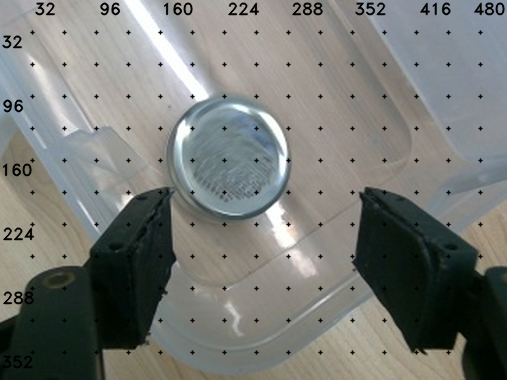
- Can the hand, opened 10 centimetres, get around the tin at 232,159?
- Yes
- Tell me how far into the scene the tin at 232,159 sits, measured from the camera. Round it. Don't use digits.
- Twenty centimetres
